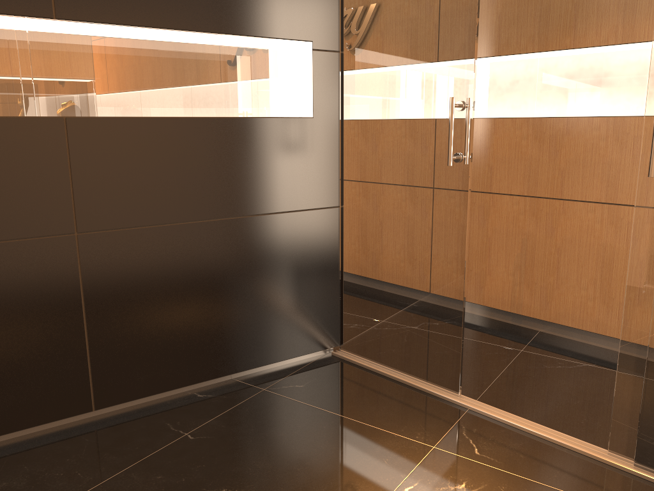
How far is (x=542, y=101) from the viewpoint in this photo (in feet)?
11.9

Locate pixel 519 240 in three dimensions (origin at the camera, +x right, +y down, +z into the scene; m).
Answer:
(1.32, -0.04, 3.88)

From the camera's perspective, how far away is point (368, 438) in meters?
2.61

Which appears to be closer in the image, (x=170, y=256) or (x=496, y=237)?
(x=170, y=256)

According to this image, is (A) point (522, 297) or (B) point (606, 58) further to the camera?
(A) point (522, 297)

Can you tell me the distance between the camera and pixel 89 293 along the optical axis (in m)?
2.65

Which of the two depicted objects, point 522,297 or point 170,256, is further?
point 522,297

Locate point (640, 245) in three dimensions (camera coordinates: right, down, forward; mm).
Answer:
(1227, 1, 2214)

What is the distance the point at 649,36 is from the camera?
3144 millimetres

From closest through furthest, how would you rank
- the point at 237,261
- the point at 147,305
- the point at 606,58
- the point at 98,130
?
the point at 98,130
the point at 147,305
the point at 237,261
the point at 606,58

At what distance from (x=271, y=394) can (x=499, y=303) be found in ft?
6.19

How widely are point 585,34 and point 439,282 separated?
5.90ft

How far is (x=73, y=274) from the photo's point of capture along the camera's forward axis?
8.53 feet

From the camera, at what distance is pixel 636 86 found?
3.23 m

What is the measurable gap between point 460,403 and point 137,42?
234 centimetres

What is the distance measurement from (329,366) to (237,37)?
1.90m

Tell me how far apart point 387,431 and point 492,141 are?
2197mm

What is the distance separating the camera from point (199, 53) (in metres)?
2.75

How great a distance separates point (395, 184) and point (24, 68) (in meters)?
1.81

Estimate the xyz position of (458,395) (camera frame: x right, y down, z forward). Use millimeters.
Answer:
(684, 781, 2952)

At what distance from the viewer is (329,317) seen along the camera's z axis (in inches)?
137

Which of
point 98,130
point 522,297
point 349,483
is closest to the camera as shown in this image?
point 349,483

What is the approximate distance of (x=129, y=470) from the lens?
2371 mm
